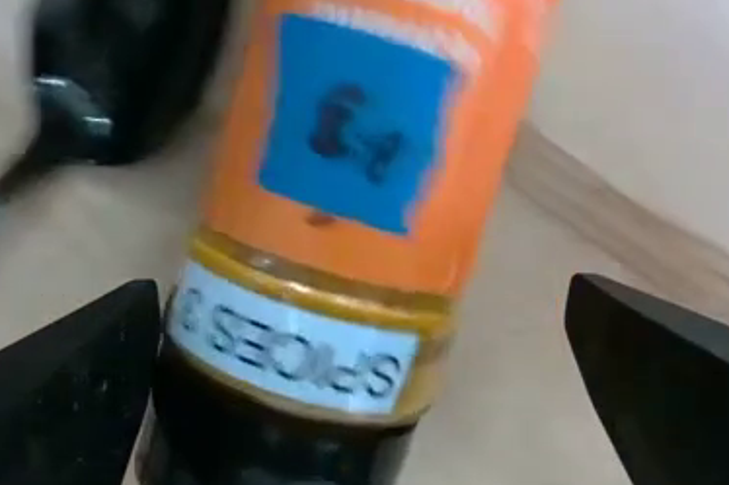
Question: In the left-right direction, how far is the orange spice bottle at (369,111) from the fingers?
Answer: Left: 3mm

